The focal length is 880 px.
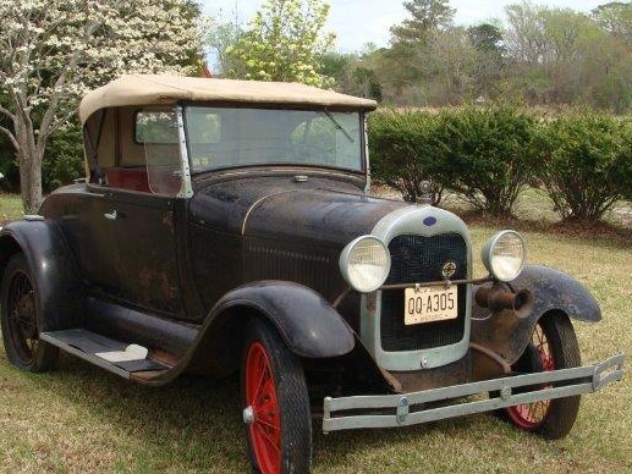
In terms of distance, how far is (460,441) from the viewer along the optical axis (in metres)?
4.37

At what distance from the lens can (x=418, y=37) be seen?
60.0 m

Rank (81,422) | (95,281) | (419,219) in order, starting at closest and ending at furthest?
(419,219), (81,422), (95,281)

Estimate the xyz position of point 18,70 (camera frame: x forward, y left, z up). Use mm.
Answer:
(12184, 4005, 2244)

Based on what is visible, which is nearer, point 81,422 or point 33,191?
point 81,422

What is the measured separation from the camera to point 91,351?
495 cm

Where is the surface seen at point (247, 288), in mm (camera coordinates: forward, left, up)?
(3882, 300, -229)

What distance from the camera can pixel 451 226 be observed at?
4057mm

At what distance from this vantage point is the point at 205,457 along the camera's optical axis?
420 centimetres

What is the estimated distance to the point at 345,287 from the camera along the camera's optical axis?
12.9ft

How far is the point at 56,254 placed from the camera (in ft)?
18.4

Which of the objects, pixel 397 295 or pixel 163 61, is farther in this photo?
pixel 163 61

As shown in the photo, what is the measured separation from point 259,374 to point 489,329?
1193mm

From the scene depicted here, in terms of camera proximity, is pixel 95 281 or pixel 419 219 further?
pixel 95 281

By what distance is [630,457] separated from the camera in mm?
4180

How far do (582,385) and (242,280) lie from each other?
171cm

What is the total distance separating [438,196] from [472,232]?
2.33 meters

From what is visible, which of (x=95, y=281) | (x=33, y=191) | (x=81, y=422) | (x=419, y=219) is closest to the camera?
(x=419, y=219)

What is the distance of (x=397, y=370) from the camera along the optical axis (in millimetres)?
4006

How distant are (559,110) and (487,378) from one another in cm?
1212

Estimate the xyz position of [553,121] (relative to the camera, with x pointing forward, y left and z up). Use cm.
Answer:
(1294, -348, 169)

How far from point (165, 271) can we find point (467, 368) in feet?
5.74

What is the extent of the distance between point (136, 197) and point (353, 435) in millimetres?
1816
